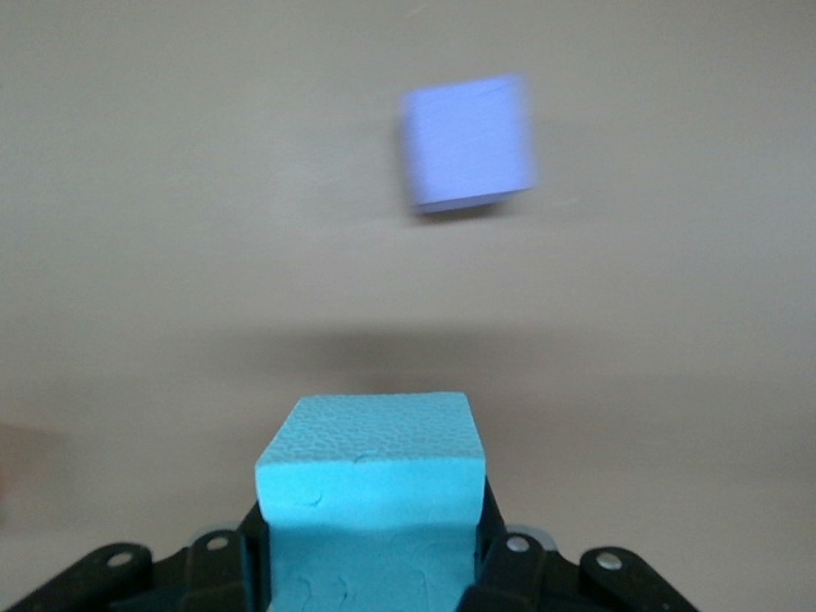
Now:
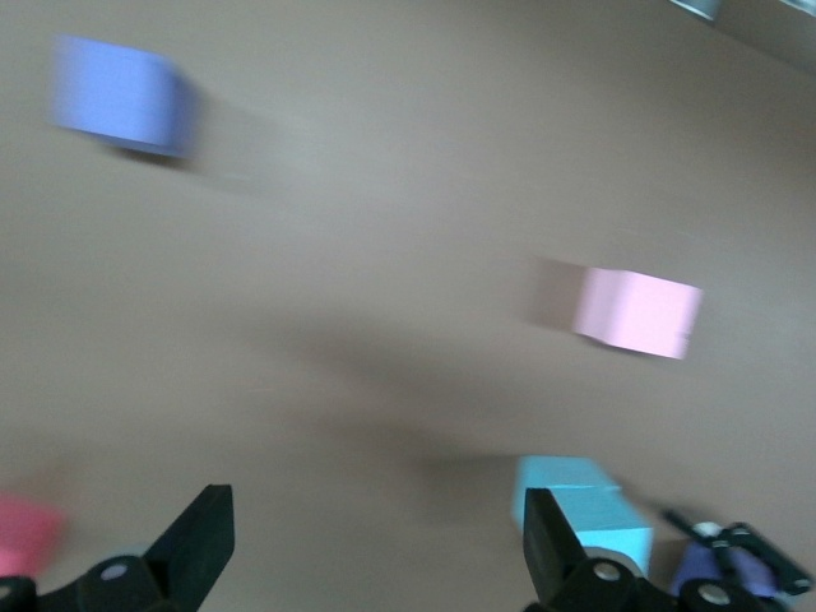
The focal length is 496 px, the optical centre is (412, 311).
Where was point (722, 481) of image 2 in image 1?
out of view
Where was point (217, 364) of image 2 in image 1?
[587, 429]
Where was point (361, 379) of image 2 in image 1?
[754, 394]
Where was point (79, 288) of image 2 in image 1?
[413, 392]
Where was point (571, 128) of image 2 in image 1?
out of view
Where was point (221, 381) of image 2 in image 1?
[596, 448]
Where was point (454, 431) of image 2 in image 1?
out of view
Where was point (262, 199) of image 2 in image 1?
[593, 220]
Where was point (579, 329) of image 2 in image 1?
out of view
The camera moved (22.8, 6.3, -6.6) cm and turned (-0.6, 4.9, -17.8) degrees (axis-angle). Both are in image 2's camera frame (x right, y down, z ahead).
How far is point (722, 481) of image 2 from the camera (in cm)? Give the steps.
In image 1: out of view, so can't triangulate
Depth by eye: about 48.2 cm
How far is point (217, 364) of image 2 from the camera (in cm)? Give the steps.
In image 1: (587, 429)
Lens distortion: small
Without the rotation = (587, 429) rotated by (0.6, -4.9, 17.8) degrees = (499, 461)
Shift in x = 499 - 217 = 282 px
Pixels from centre = 499 - 412 = 87 px
Depth = (focal length * move right - pixels from centre * move ahead) / shift = (496 * 22.8 - 87 * (-6.6)) / 282 = (11308.8 - (-574.2)) / 282 = 11883 / 282 = 42.1 cm
